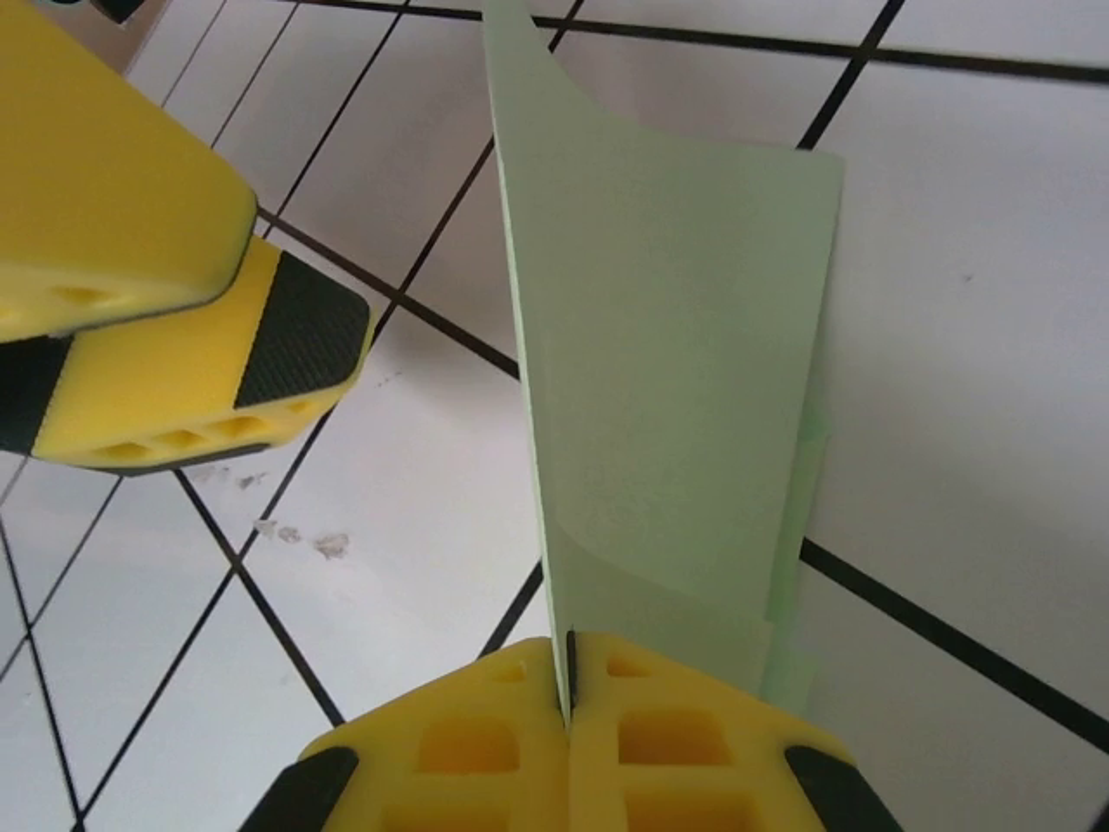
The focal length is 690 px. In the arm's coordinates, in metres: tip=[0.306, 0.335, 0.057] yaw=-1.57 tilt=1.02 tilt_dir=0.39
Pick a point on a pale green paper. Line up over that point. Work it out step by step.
Pale green paper: pixel (667, 255)
Where the gripper would land: (697, 694)
Gap right in the image ≈ 0.008 m, ignoring height (the point only appears left of the landing spot because of the viewpoint)
Gap up in the image ≈ 0.090 m
Image right, in the arm's axes = (cos(yaw), sin(yaw)) = (cos(-1.57), sin(-1.57)) = (0.001, -1.000)
Image up, in the arm's axes = (-sin(yaw), cos(yaw)) = (1.000, 0.001)
Move = gap right × image right + gap up × image up = 0.008 × (0.001, -1.000) + 0.090 × (1.000, 0.001) = (0.090, -0.008) m
Target = tip + move = (0.306, 0.335) + (0.090, -0.008) = (0.396, 0.327) m
Distance to move = √(0.090² + (-0.008)²) = 0.090 m
Already lined up (within 0.02 m)? 0.090 ≥ 0.02, so no
